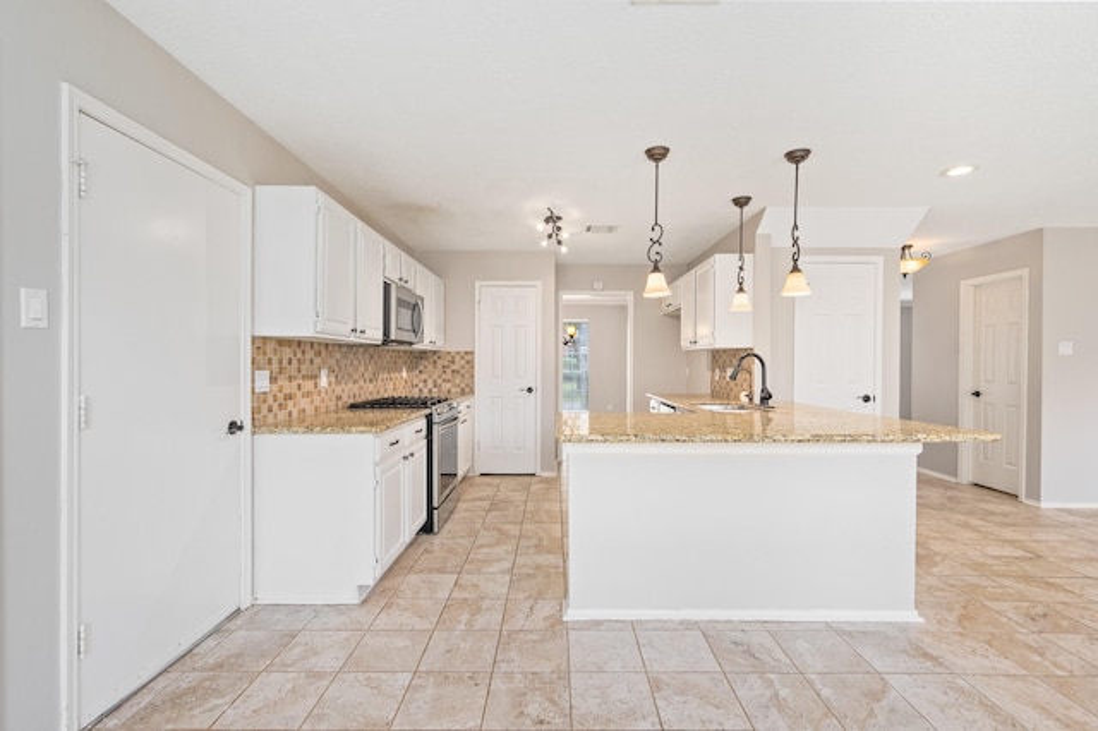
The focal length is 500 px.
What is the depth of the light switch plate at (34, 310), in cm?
141.7
